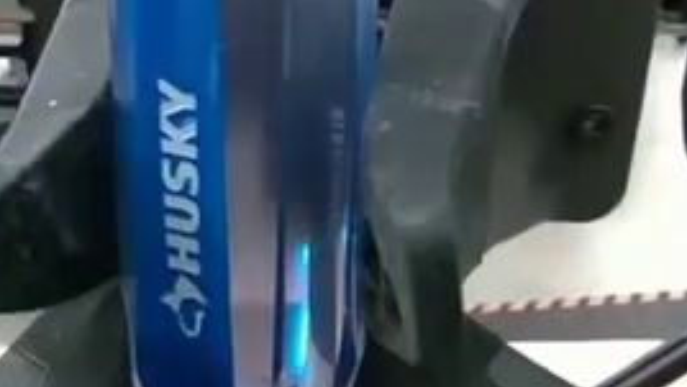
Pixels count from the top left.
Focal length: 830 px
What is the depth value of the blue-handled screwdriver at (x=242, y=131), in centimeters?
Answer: 6.9
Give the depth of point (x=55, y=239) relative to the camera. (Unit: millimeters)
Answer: 81
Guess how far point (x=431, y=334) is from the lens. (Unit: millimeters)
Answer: 77
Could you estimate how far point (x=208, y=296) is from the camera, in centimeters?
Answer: 7.4
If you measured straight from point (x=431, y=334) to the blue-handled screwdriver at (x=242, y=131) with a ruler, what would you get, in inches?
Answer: 1.0
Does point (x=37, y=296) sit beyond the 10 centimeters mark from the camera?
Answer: No.
